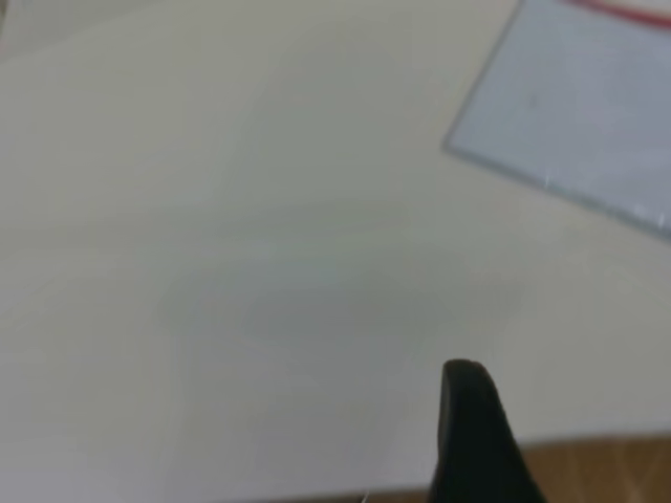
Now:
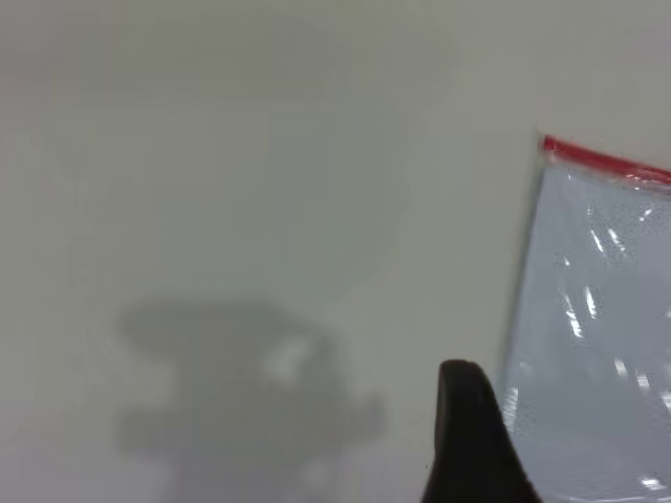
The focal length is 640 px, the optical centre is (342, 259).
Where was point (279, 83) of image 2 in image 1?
[338, 56]
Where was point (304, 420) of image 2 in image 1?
[377, 254]
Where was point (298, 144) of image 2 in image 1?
[354, 88]
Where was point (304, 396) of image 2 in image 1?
[375, 239]
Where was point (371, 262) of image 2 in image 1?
[415, 152]
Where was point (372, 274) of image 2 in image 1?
[417, 159]
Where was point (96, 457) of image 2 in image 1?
[228, 284]
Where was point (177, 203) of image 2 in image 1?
[275, 130]
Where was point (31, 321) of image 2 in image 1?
[182, 204]
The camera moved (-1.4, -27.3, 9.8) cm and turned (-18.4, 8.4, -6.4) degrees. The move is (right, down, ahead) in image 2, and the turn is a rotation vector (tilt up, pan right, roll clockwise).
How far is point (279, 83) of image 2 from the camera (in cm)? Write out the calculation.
Same point in image 1: (338, 56)
Lens distortion: small
Without the rotation = (338, 56) rotated by (18.4, -8.4, 6.4) degrees = (274, -214)
Disparity in y = -214 − 83 = -297 px
Pixels from centre = -214 − 259 = -473 px
Depth = (focal length × move down − pixels from centre × move ahead) ÷ disparity = (640 × (-27.3) − (-473) × 9.8) ÷ (-297) = (-17472 − (-4635.4)) ÷ (-297) = -12836.6 ÷ (-297) = 43.2 cm
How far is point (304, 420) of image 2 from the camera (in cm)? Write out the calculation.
Same point in image 1: (377, 254)
Lens distortion: small
Without the rotation = (377, 254) rotated by (18.4, -8.4, 6.4) degrees = (294, 39)
Disparity in y = 39 − 420 = -381 px
Pixels from centre = 39 − 259 = -220 px
Depth = (focal length × move down − pixels from centre × move ahead) ÷ disparity = (640 × (-27.3) − (-220) × 9.8) ÷ (-381) = (-17472 − (-2156)) ÷ (-381) = -15316 ÷ (-381) = 40.2 cm
